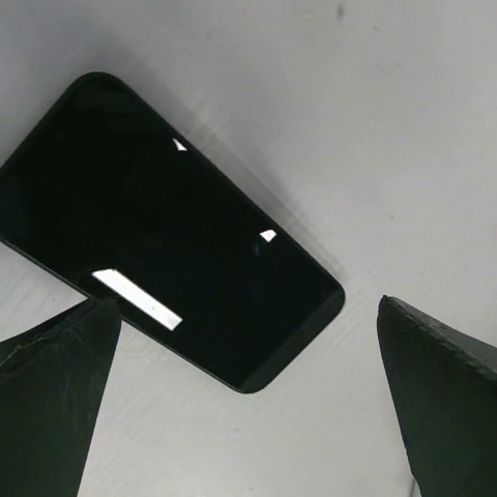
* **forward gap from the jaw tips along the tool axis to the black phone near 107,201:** 3.8 centimetres
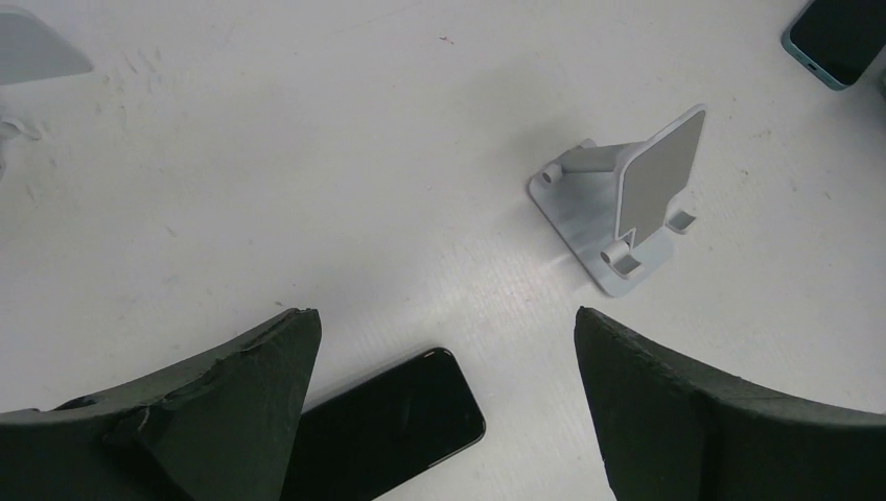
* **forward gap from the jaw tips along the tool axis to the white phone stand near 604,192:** 17.5 centimetres
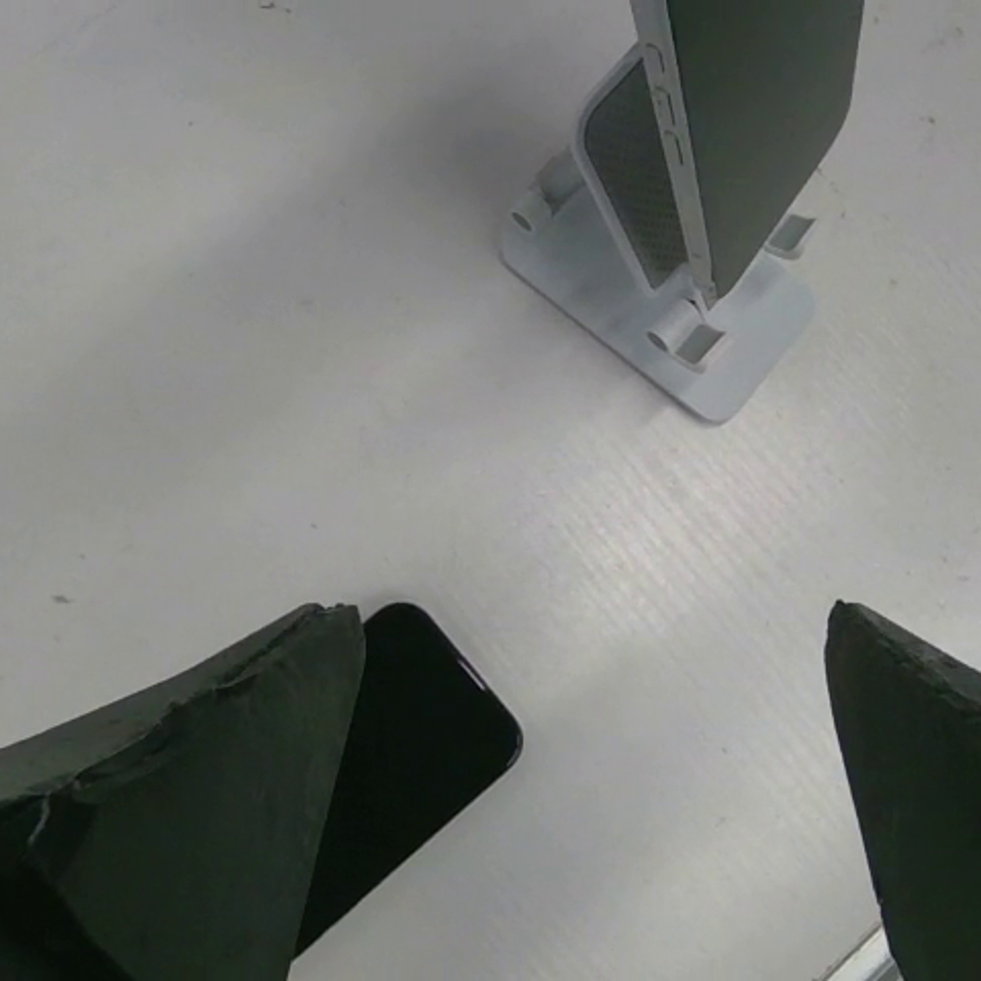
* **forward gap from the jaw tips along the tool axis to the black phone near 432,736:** 4.7 centimetres
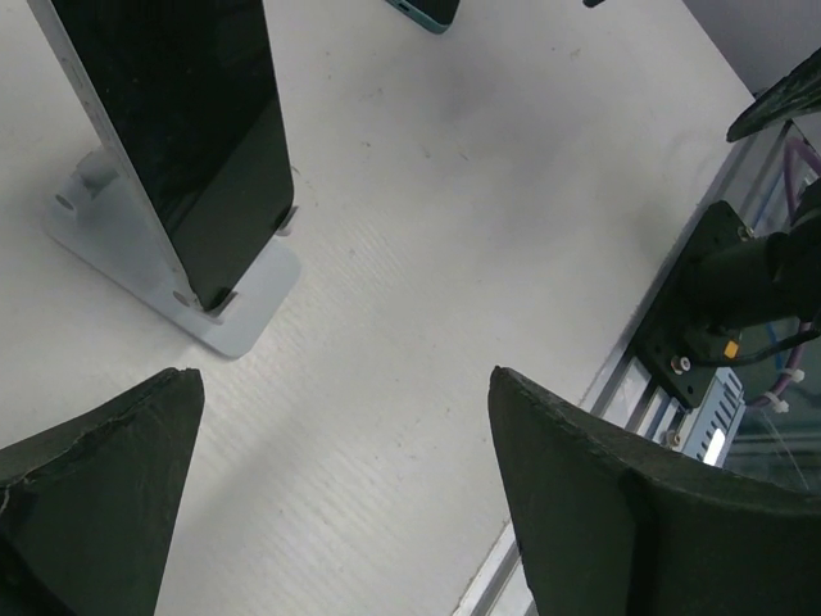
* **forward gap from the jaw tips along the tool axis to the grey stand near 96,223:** 11.0 centimetres
